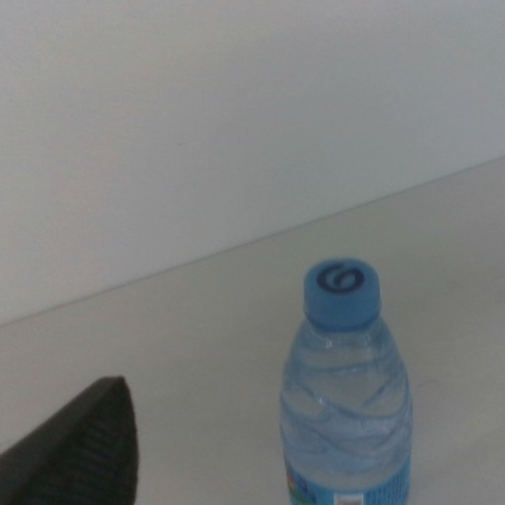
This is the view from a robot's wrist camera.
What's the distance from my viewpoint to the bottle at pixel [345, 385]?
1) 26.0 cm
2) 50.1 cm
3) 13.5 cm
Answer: 1)
